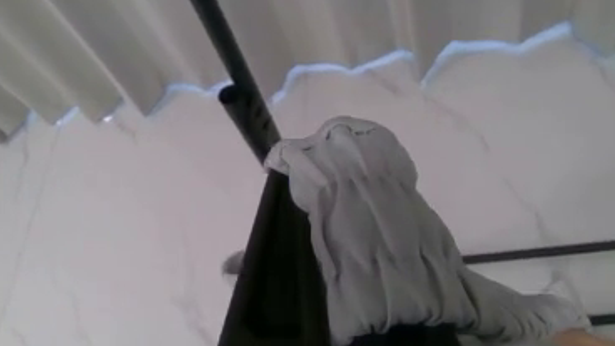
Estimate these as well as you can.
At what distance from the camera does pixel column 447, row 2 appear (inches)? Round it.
50in.
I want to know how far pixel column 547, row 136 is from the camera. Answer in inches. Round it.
50in.
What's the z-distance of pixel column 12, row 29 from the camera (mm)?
1296mm.
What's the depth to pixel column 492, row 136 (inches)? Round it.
51in.
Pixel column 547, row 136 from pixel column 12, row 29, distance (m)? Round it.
1.31m.
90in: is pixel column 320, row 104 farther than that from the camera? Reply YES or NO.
NO.
